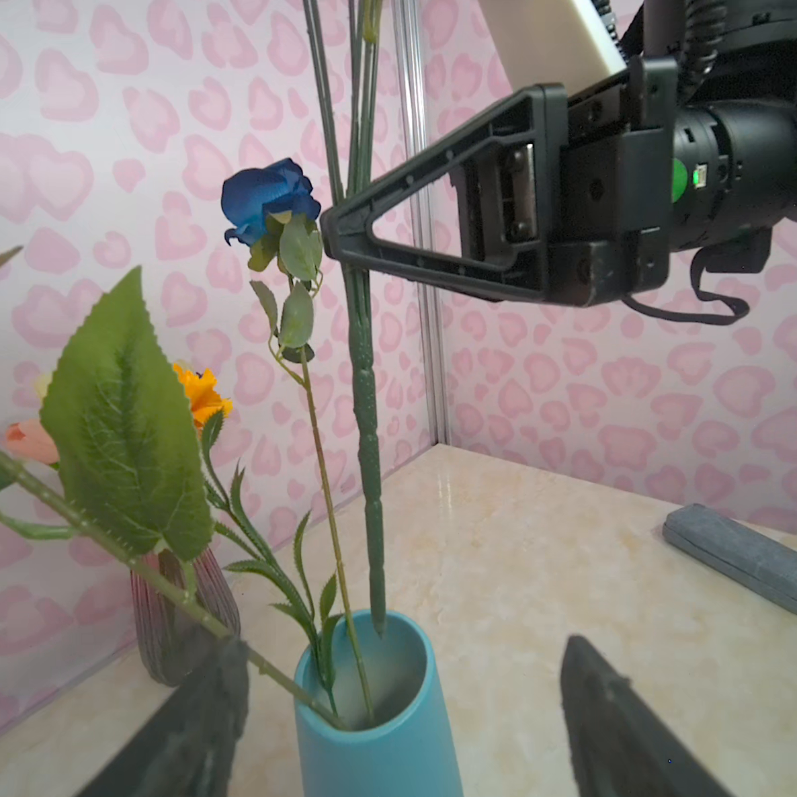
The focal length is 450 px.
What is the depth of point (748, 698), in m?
0.407
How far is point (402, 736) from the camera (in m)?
0.200
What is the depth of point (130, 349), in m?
0.143
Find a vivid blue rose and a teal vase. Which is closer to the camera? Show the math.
Vivid blue rose: at (267, 195), depth: about 30.5 cm
Teal vase: at (378, 740), depth: about 19.4 cm
Comparison: 19.4 < 30.5
Closer to the camera: teal vase
